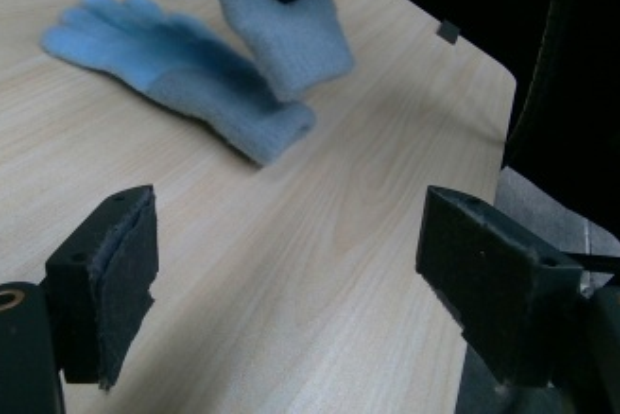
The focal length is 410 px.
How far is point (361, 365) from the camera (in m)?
0.149
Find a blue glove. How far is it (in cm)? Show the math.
Position in the image: (157, 50)
Opposite edges: (72, 9), (305, 132)
Size in pixels = √((305 − 72)² + (132 − 9)²) = 263 px
Physical size ≈ 13.3 cm
Distance = focal length × physical size / size in pixels = 410 × 13.3 / 263 = 20.7 cm
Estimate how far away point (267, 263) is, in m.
0.161
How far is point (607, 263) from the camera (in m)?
0.967
